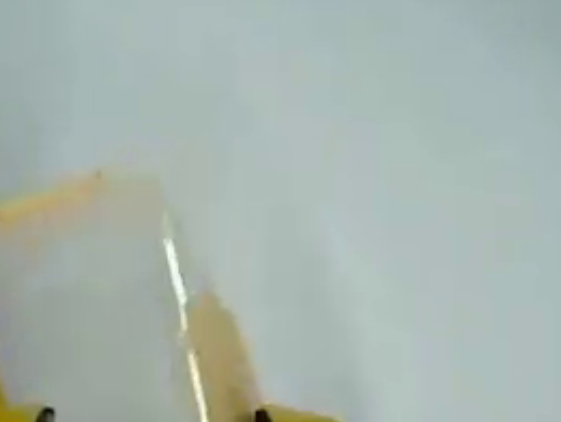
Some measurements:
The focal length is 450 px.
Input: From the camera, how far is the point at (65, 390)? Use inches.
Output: 7
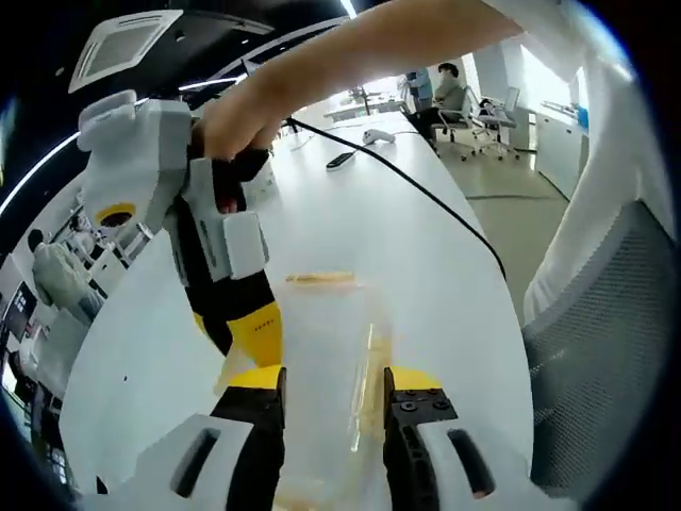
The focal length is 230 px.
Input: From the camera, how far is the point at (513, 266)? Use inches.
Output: 43
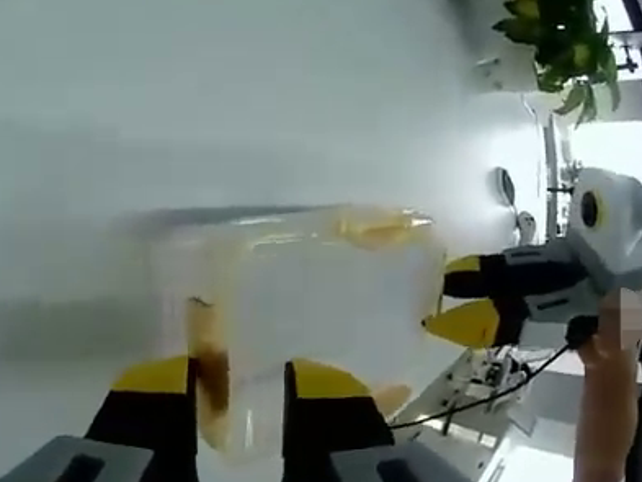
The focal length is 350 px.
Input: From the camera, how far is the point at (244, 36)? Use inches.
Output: 7
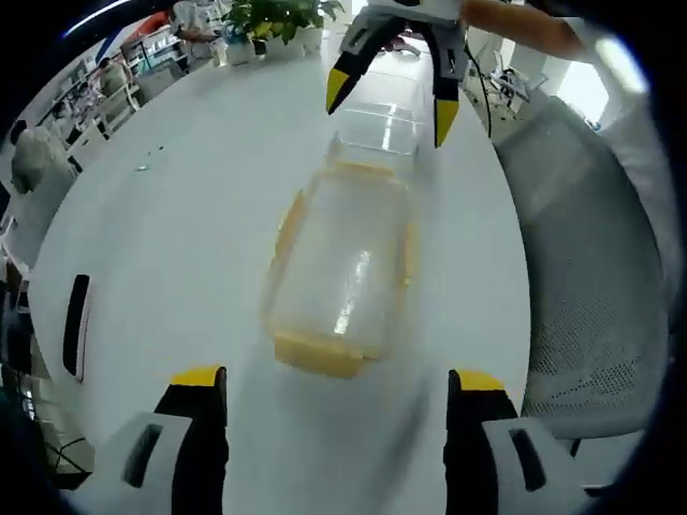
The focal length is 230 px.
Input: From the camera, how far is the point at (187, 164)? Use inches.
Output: 10
